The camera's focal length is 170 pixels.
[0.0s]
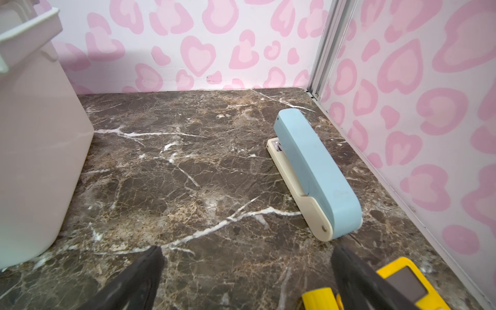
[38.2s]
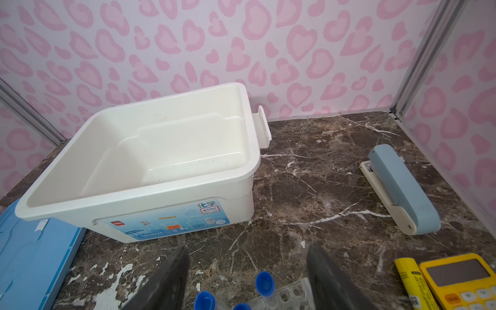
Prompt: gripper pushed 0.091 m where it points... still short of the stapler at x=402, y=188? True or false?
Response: True.

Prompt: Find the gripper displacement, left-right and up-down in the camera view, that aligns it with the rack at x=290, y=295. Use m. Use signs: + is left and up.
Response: (-0.067, -0.204)

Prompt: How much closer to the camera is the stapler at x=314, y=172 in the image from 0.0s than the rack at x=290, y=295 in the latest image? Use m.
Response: 0.082

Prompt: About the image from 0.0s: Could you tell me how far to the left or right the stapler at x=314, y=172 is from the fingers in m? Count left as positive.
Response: -0.071

